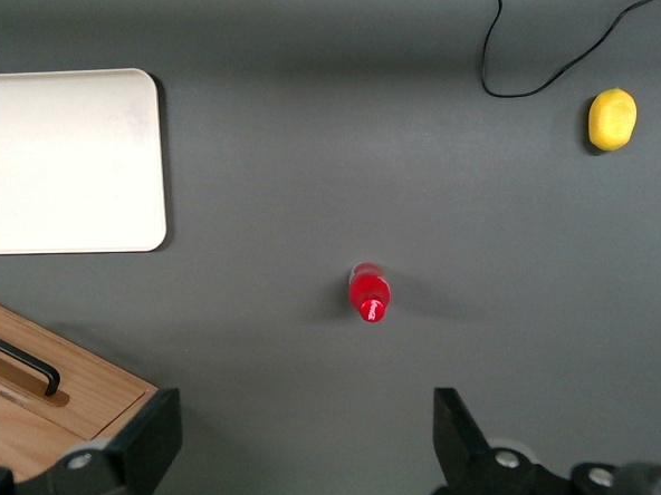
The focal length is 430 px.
Along the viewing direction, how far away is the point at (283,477)? 69.5 cm.
Need depth of the cabinet at (89,394) from the camera. 59.0 cm.
In this picture, how far from the camera is the point at (191,313)? 66.8 cm.
What's the depth of the point at (95,460) in this frame? 10.0 cm.
How far from the camera would you say the point at (401,39) is? 61.0 cm.
The point at (144,356): less than 150 cm from camera? Write 1 for yes and 0 for no. 1
